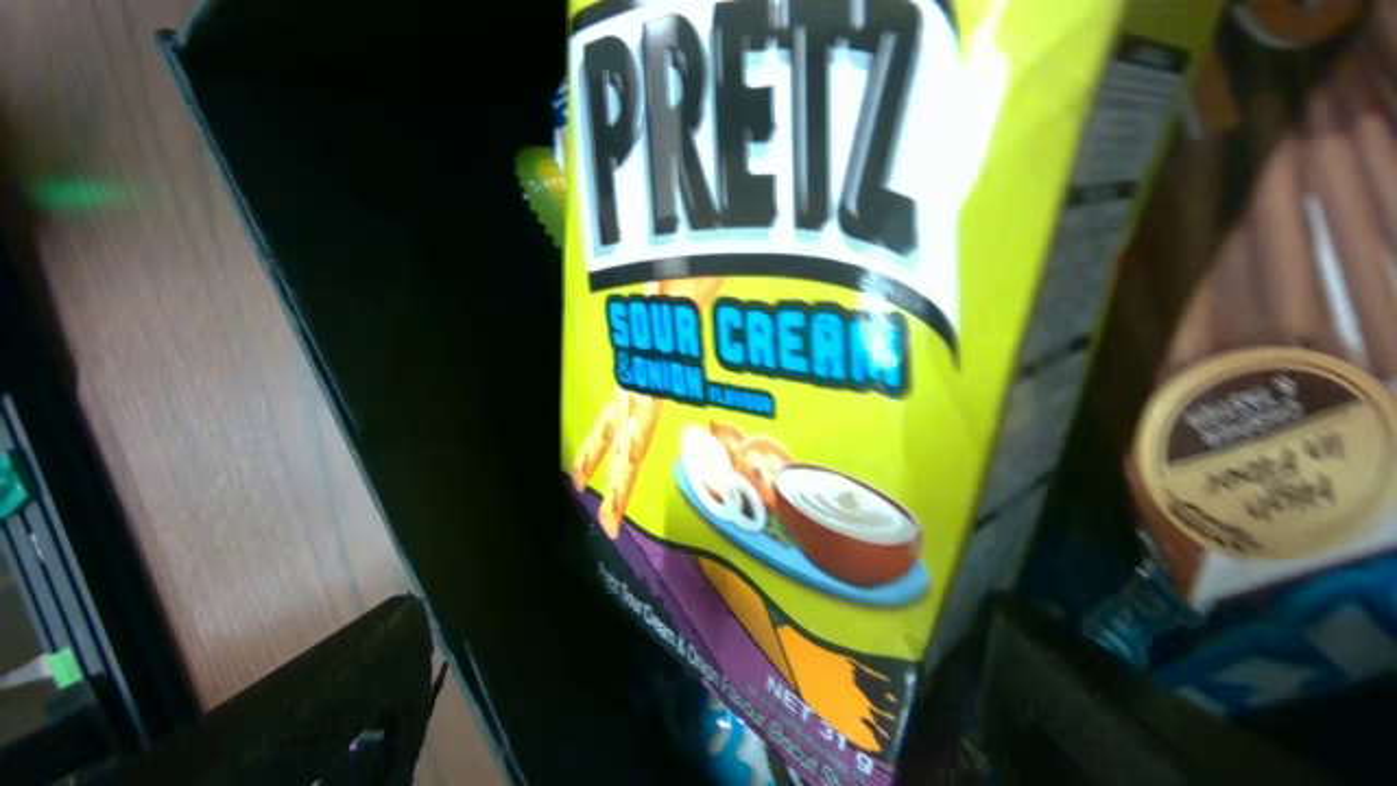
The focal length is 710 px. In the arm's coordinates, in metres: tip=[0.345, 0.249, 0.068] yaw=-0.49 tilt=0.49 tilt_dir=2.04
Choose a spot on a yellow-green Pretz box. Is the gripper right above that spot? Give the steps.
Yellow-green Pretz box: at (861, 164)
Where the gripper would land: (719, 616)
Gap right in the picture ≈ 0.022 m
Gap up in the picture ≈ 0.061 m
Picture right, in the arm's axes = (cos(yaw), sin(yaw)) = (cos(-0.49), sin(-0.49)) = (0.882, -0.471)
Picture up, in the arm's axes = (-sin(yaw), cos(yaw)) = (0.471, 0.882)
Move = gap right * picture right + gap up * picture up = 0.022 * (0.882, -0.471) + 0.061 * (0.471, 0.882) = (0.048, 0.043) m
New position = tip + move = (0.345, 0.249) + (0.048, 0.043) = (0.393, 0.292) m
Distance to move = sqrt(0.048^2 + 0.043^2) = 0.064 m
Lined up (within 0.02 m)? 0.064 >= 0.02, so no
